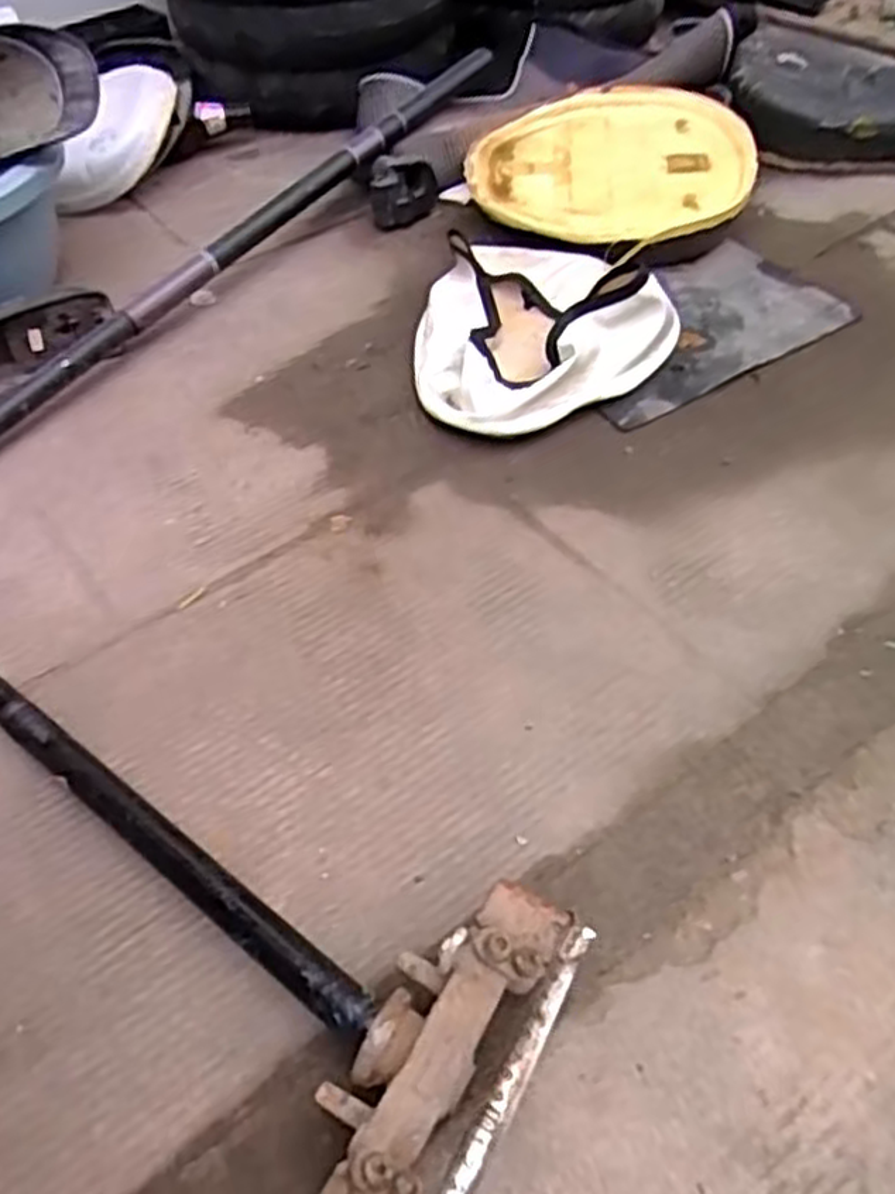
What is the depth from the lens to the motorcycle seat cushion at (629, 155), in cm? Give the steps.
Edge pixels: (464, 165), (757, 165)
Actual size across the view ≈ 32.6 cm
Size in pixels = 757 − 464 = 293 px
Focal length ≈ 930 px
Distance = focal length × actual size / size in pixels = 930 × 32.6 / 293 = 103.5 cm
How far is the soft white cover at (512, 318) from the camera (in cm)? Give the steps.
Edge pixels: (414, 335), (679, 334)
Actual size across the view ≈ 25.8 cm
Size in pixels = √((679 − 414)² + (335 − 334)²) = 265 px
Distance = focal length × actual size / size in pixels = 930 × 25.8 / 265 = 90.5 cm
